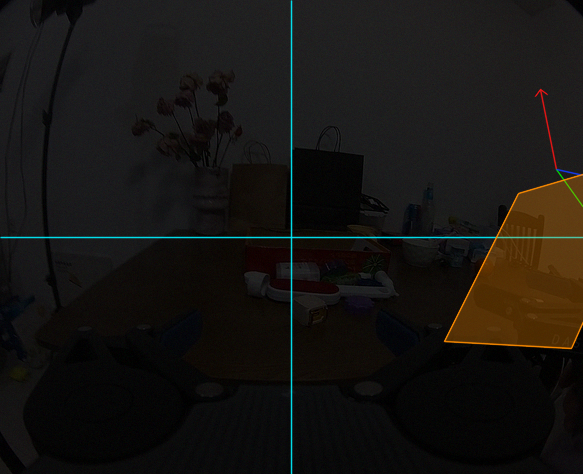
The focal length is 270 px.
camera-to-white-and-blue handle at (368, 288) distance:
50.4 cm
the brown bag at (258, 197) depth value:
96.2 cm
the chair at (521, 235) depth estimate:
103.2 cm
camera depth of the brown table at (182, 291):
47.6 cm
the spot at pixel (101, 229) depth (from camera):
100.4 cm
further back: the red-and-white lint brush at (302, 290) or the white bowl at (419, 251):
the white bowl
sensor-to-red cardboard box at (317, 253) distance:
57.9 cm
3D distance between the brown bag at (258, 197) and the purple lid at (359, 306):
62.8 cm
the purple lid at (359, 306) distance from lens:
44.5 cm
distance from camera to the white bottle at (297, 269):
52.4 cm
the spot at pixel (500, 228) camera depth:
100.1 cm
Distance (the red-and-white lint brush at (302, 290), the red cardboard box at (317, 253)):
13.1 cm
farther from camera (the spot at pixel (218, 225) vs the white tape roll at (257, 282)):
the spot at pixel (218, 225)
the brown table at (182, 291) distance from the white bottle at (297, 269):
22.4 cm
